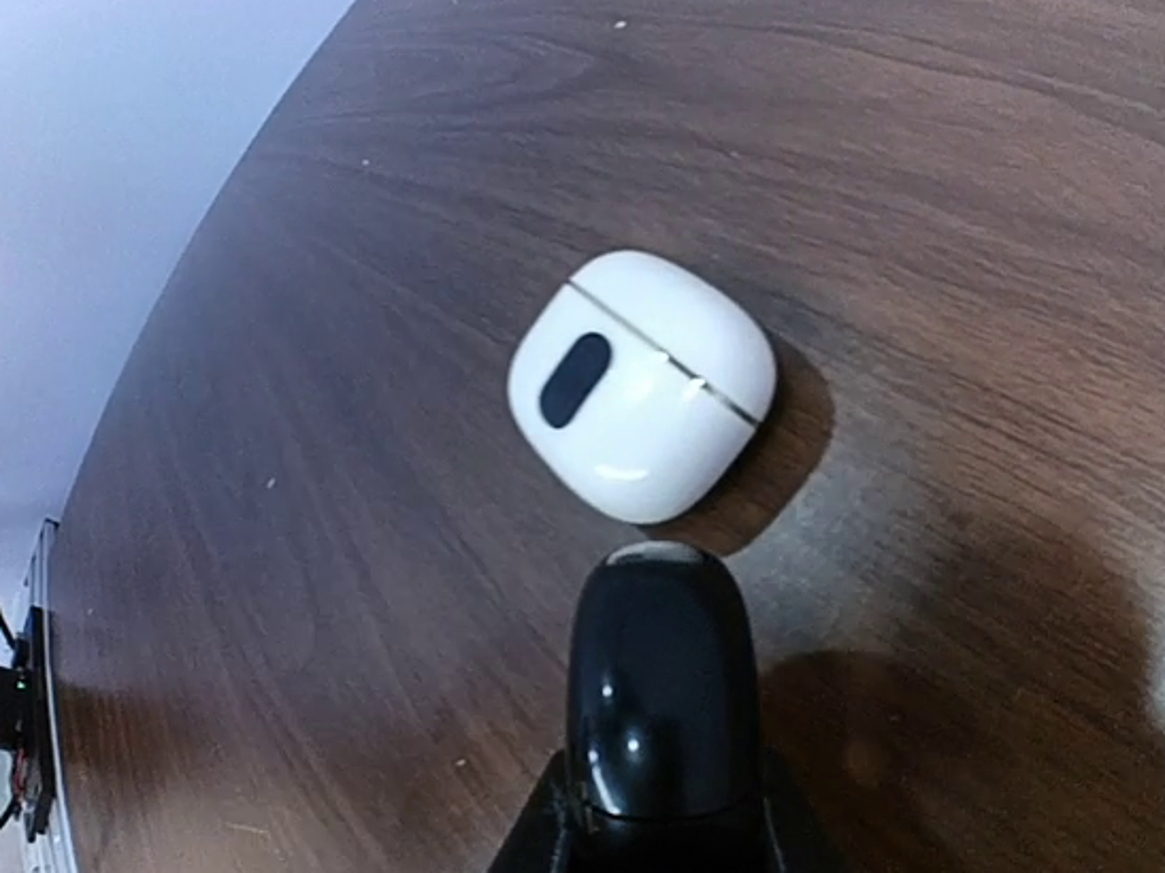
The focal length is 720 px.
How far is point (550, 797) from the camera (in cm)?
8.2
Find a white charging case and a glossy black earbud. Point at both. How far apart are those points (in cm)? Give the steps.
White charging case: pixel (640, 384), depth ≈ 12.0 cm
Glossy black earbud: pixel (665, 712), depth ≈ 7.6 cm
Offset in the image plane ≈ 3.8 cm
Depth offset = 12.0 − 7.6 = 4.4 cm
Distance = √(offset in the image plane² + depth offset²) = √(3.8² + 4.4²) = 5.8 cm
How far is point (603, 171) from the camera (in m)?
0.190
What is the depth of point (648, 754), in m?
0.074
